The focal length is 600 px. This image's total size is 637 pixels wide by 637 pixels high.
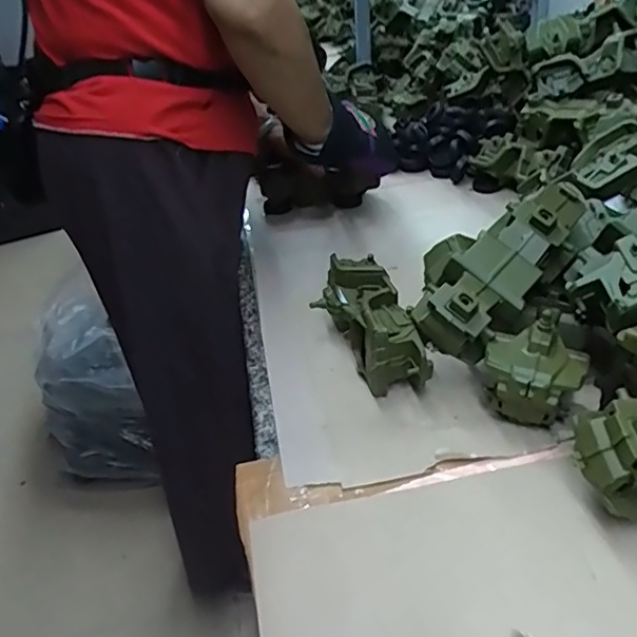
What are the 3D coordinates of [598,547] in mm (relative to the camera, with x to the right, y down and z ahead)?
(190, 155, 403)

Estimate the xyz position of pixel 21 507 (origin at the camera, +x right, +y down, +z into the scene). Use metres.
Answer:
(-0.755, 0.481, 1.513)

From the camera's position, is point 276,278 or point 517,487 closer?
point 517,487

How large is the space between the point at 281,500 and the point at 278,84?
488mm

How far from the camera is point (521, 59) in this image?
1043 mm

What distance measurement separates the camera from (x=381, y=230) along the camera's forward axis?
0.882 m

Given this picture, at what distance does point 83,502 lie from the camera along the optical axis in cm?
146.2

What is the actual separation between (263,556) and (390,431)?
0.510ft

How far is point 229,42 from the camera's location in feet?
2.314

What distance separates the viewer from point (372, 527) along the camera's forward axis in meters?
0.429

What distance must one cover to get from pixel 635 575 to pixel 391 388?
0.249m

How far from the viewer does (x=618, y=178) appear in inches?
24.43

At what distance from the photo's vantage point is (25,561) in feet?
4.842

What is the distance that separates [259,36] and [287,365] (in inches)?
13.29

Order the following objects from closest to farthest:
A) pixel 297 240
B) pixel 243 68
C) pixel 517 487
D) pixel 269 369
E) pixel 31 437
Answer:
pixel 517 487, pixel 269 369, pixel 243 68, pixel 297 240, pixel 31 437

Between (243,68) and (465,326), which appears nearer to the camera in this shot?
(465,326)

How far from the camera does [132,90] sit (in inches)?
24.83

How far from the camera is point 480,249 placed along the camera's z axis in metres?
0.528

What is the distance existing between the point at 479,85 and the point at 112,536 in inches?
51.48

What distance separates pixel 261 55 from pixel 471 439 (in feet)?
1.520

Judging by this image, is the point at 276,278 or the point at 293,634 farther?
the point at 276,278

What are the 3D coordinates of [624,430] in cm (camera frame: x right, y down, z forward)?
(19.4, 7.1, 37.7)

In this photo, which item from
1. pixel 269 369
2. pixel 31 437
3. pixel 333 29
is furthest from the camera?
pixel 333 29
